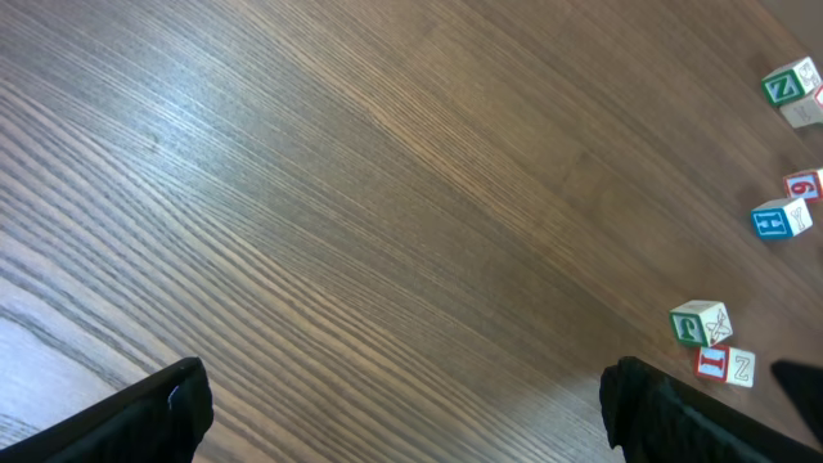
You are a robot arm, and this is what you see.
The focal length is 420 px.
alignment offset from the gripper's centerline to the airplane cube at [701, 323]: 0.240 meters right, then 0.146 meters down
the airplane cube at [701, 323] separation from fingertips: 0.348 meters
